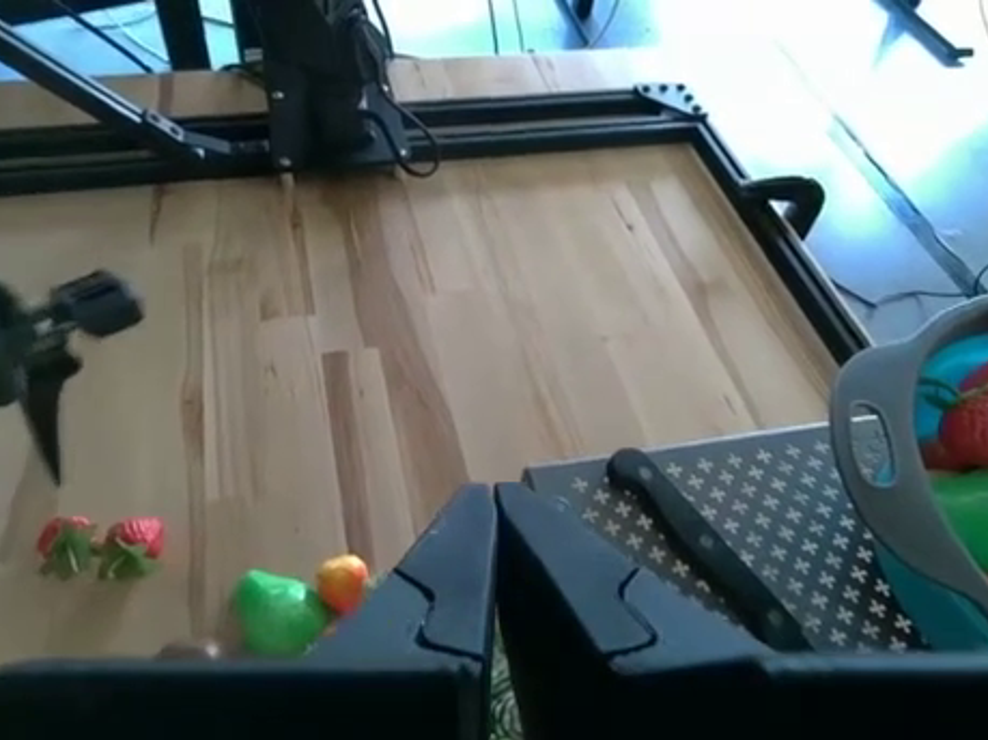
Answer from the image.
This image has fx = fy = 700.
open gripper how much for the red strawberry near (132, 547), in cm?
3.4 cm
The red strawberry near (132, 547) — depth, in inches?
16.0 in
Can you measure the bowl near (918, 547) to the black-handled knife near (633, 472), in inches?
4.5 in
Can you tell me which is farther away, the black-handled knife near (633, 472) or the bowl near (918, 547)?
the black-handled knife
